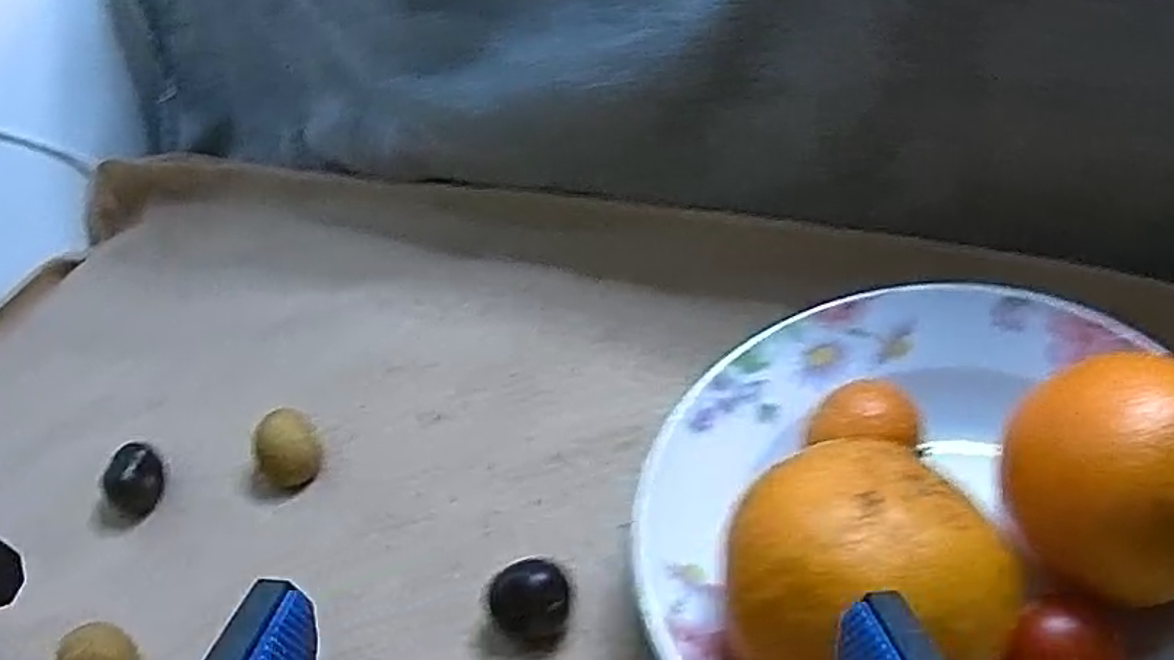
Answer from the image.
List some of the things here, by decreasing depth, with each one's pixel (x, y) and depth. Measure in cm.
1. black olive: [132, 480]; 30.9 cm
2. green olive: [288, 451]; 30.5 cm
3. black olive: [530, 599]; 23.6 cm
4. orange fruit: [880, 409]; 23.6 cm

